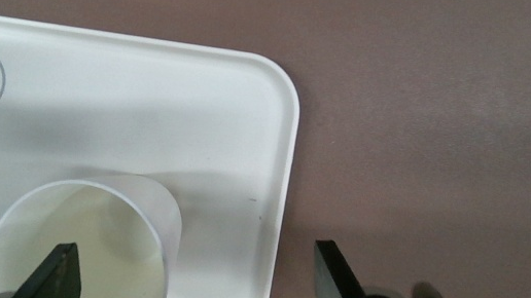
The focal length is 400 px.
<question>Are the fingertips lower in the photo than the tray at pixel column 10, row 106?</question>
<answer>yes</answer>
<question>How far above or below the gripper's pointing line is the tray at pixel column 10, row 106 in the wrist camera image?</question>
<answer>up 0.05 metres</answer>
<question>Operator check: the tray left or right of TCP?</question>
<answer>left</answer>
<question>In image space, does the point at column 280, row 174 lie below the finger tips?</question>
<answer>no</answer>
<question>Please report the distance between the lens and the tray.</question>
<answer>0.25 metres</answer>
